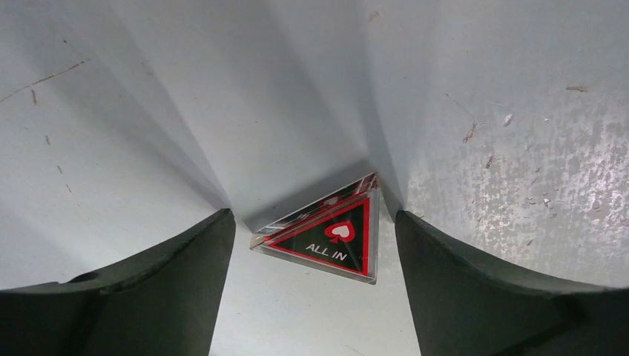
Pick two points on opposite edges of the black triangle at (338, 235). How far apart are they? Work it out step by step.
Real size ≈ 3.8 cm
Opposite edges: (288, 234), (368, 236)
Size in the image = √((368 − 288)² + (236 − 234)²) = 80 px
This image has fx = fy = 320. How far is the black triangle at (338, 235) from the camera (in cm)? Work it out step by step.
Distance = focal length × real size / size in the image = 320 × 3.8 / 80 = 15.2 cm
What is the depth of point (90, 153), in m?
0.132
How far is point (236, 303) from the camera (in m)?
0.207
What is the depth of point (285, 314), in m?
0.214
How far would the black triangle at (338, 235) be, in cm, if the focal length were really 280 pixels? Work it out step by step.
Distance = focal length × real size / size in the image = 280 × 3.8 / 80 = 13.3 cm
